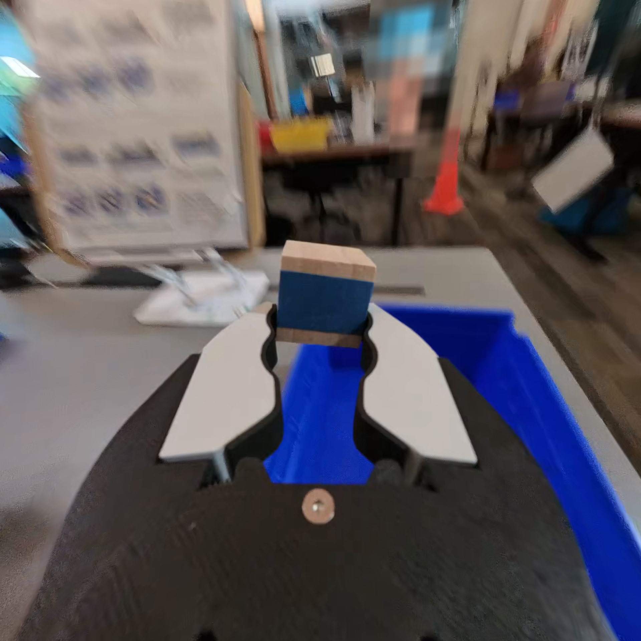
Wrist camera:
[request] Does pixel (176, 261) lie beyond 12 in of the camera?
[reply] Yes.
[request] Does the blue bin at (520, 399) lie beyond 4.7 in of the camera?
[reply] Yes.
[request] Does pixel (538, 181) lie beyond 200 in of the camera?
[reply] No.
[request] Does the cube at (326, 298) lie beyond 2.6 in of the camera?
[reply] Yes.
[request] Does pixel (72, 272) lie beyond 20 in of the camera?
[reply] Yes.
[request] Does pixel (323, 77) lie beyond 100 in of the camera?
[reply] Yes.
